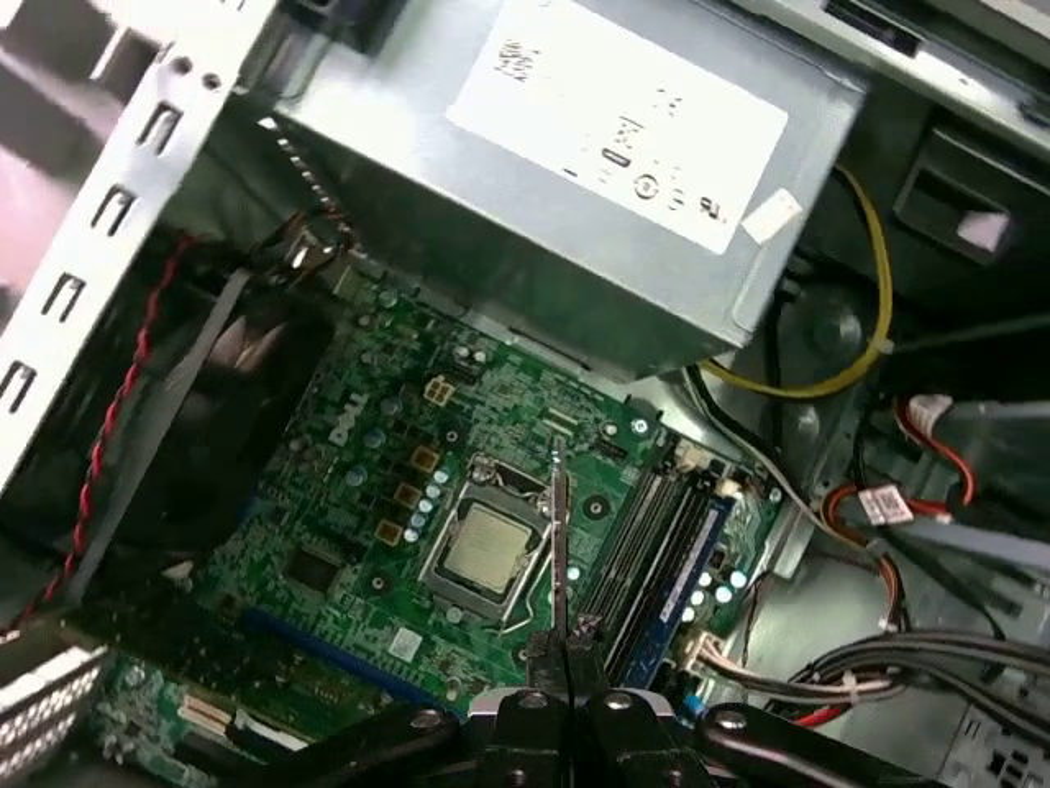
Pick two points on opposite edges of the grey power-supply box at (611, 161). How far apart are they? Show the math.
Real size ≈ 11.8 cm
Opposite edges: (381, 46), (790, 251)
Apparent size = √((790 - 381)² + (251 - 46)²) = 457 px
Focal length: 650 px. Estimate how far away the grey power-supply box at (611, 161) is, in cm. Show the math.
Distance from the camera = focal length · real size / apparent size = 650 · 11.8 / 457 = 16.8 cm
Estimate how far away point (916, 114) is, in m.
0.181
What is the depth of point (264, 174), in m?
0.212
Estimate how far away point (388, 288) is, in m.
0.305
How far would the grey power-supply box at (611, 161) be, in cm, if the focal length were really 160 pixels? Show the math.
Distance from the camera = focal length · real size / apparent size = 160 · 11.8 / 457 = 4.1 cm
